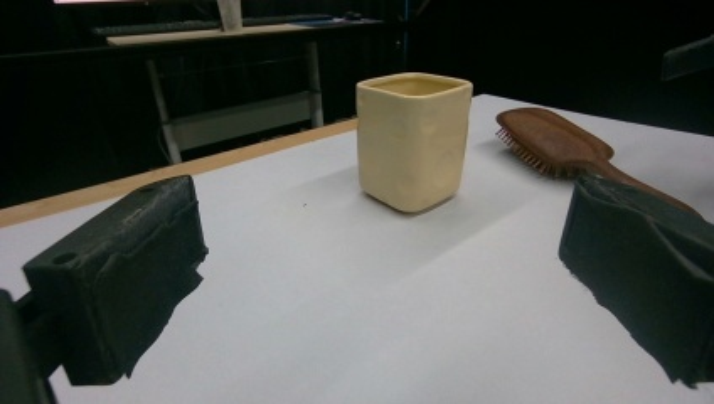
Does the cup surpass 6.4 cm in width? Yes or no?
Yes.
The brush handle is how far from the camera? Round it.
35 cm from the camera.
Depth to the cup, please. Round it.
Somewhere near 28 cm.
